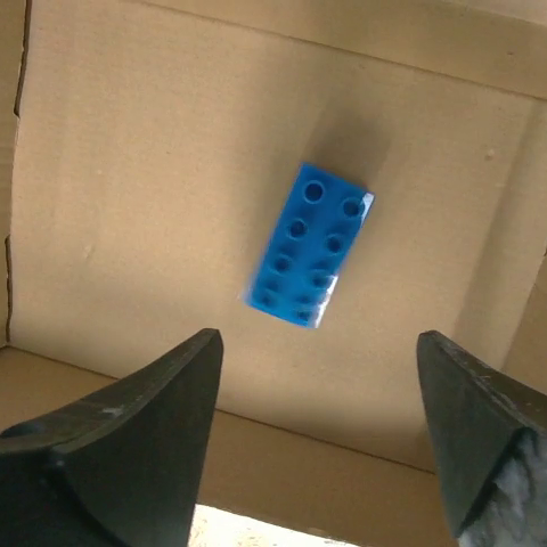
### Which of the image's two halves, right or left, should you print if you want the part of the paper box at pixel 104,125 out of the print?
right

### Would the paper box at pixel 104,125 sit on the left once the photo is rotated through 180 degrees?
no

